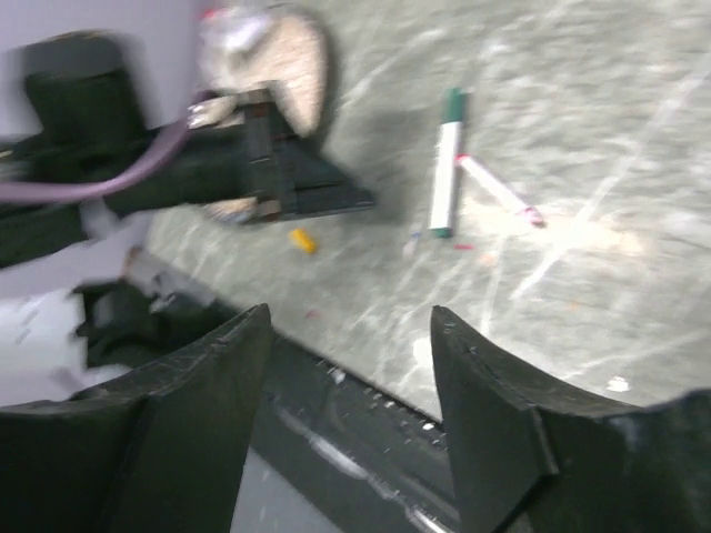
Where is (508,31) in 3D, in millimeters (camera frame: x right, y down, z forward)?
(113, -182, 338)

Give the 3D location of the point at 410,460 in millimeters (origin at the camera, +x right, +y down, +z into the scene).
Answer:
(35, 149, 331)

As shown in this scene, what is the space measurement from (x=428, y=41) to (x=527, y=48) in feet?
0.318

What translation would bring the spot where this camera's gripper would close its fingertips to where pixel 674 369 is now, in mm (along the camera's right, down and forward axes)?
(178, 40, 90)

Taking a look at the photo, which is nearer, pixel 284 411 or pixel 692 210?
pixel 692 210

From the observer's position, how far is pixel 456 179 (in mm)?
347

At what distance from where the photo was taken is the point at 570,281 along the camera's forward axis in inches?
11.07

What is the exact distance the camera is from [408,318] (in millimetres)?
356

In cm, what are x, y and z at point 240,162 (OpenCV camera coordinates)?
(-8.8, -7.3, 31.1)

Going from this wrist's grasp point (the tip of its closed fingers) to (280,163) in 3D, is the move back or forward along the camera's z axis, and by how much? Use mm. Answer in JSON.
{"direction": "forward", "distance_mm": 161}

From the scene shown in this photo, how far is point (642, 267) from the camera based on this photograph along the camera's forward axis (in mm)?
256

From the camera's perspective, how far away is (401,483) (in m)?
0.332

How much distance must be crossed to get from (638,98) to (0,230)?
0.405m

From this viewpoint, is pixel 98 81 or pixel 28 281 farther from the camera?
pixel 28 281

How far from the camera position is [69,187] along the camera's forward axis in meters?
0.271

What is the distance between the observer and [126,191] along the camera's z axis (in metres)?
0.292

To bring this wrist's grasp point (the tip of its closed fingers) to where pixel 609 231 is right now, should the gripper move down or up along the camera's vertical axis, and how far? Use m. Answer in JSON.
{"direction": "up", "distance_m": 0.039}

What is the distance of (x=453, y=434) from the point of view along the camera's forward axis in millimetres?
117

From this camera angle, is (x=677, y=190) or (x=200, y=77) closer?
(x=677, y=190)

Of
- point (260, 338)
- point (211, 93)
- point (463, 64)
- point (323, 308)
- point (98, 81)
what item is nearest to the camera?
point (260, 338)

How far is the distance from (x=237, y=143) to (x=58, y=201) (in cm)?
11.8

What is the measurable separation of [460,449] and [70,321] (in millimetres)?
416

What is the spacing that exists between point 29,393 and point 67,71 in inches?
24.43

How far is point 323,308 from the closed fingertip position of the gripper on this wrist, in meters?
0.272

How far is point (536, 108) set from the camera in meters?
0.314

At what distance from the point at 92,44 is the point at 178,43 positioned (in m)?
0.515

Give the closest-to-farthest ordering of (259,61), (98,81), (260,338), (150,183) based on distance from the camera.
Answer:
(260,338) → (98,81) → (150,183) → (259,61)
